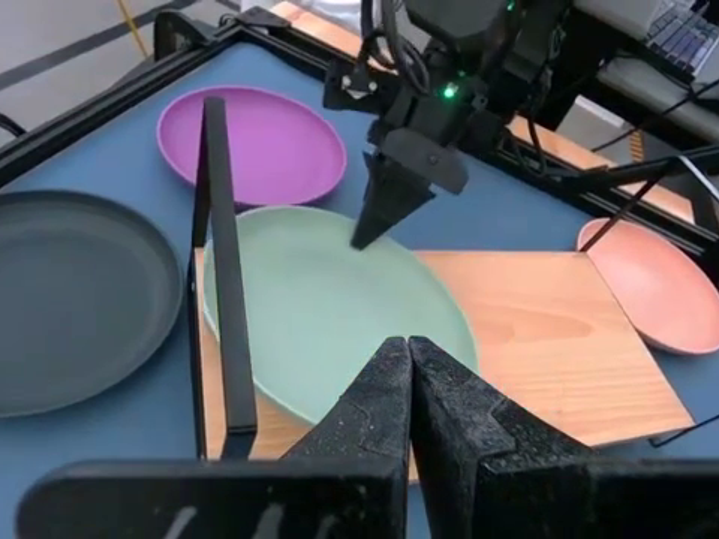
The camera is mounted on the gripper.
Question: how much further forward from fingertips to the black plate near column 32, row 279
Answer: about 244 mm

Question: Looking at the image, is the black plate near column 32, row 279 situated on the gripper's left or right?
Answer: left

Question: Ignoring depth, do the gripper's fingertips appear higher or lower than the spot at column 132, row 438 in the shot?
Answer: higher

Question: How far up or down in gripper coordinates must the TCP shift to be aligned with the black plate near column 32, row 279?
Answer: down: 73 mm

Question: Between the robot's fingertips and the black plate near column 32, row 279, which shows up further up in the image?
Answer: the black plate near column 32, row 279

